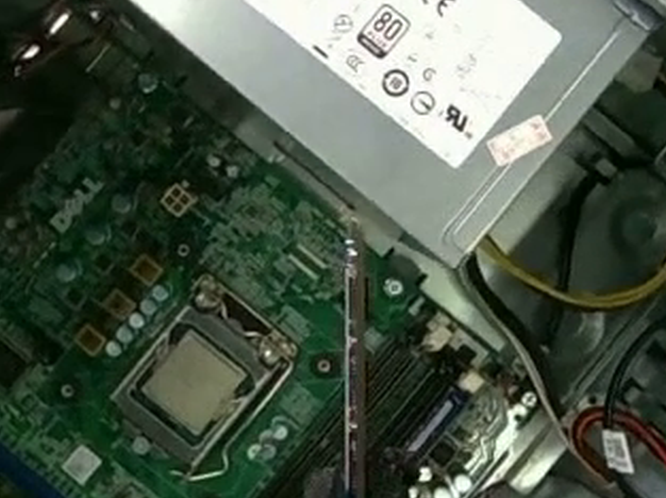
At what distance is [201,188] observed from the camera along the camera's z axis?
346 millimetres

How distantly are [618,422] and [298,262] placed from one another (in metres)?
0.14

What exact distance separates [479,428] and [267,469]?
8.9 cm

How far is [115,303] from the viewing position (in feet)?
1.12

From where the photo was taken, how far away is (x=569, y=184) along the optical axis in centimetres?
36.4

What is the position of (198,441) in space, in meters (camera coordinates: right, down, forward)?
(-0.055, 0.078, 0.348)

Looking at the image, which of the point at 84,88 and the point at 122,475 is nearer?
the point at 84,88

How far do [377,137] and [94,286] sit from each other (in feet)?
0.60

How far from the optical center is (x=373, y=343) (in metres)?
0.35

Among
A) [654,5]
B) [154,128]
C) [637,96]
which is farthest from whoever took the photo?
[154,128]

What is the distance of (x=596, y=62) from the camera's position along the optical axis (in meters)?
0.21

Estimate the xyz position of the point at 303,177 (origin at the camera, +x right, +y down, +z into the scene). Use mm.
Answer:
(-13, -30, 353)

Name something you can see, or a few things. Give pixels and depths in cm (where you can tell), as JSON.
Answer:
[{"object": "processor socket", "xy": [194, 386], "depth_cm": 34.6}, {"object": "ram", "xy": [354, 369]}]

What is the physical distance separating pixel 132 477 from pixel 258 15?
0.22 metres

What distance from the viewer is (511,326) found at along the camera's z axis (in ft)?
1.17

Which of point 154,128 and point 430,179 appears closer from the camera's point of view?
point 430,179

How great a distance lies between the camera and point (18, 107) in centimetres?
26.0

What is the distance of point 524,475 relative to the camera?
0.37 meters
